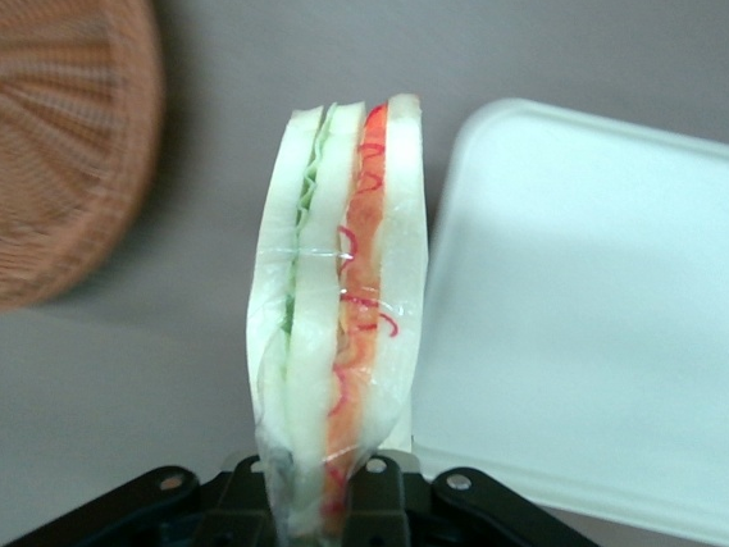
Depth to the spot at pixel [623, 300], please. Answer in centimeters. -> Roughly 32.0 cm from the viewpoint.
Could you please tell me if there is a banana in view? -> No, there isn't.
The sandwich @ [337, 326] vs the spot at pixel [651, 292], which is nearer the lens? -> The sandwich @ [337, 326] sits closer.
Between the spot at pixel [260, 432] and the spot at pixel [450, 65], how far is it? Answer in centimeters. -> I'd say 24.7 cm.
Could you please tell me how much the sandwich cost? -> Sorry, I can't tell its price.
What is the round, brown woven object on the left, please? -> A wicker basket.
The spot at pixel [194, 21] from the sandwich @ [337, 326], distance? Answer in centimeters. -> Approximately 25.3 cm.
